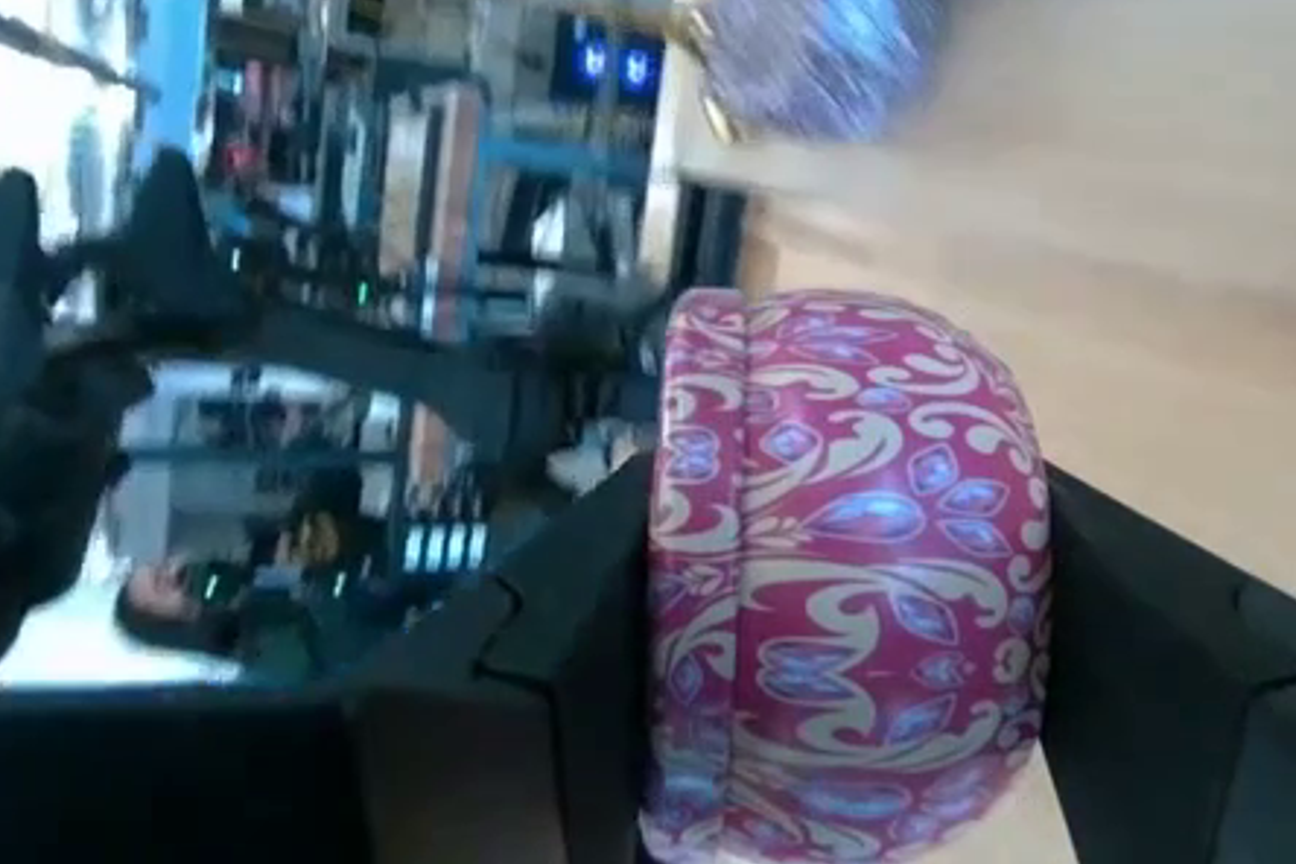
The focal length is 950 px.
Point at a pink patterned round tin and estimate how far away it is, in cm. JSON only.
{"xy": [847, 576], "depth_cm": 8.1}
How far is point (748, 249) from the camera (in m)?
0.644
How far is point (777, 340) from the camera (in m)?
0.096
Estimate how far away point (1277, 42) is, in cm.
15.4
